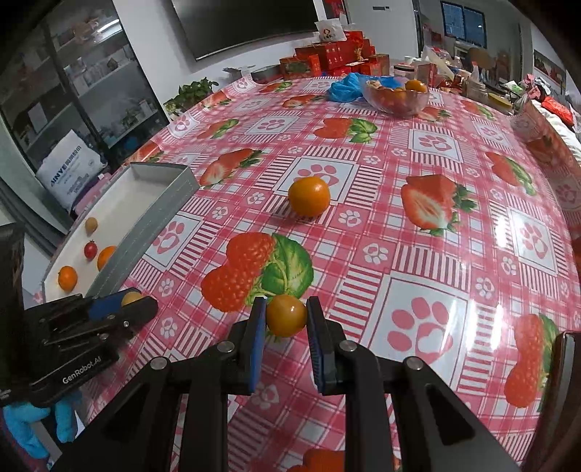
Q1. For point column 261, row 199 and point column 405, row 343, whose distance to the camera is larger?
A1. point column 261, row 199

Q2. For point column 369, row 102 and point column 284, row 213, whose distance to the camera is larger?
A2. point column 369, row 102

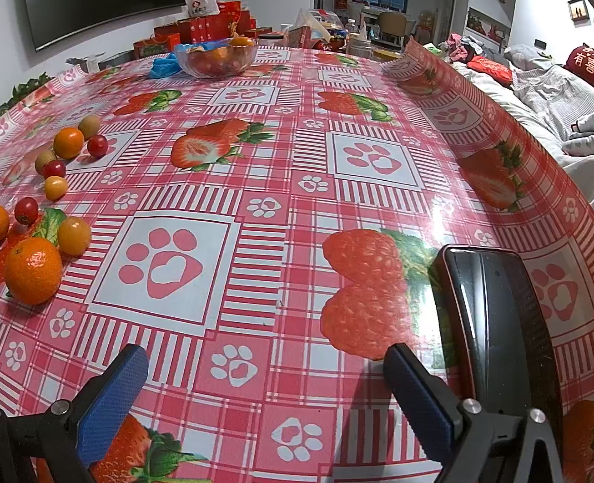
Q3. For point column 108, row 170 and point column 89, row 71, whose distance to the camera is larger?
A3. point column 89, row 71

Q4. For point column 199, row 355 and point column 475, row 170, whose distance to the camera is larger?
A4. point column 475, row 170

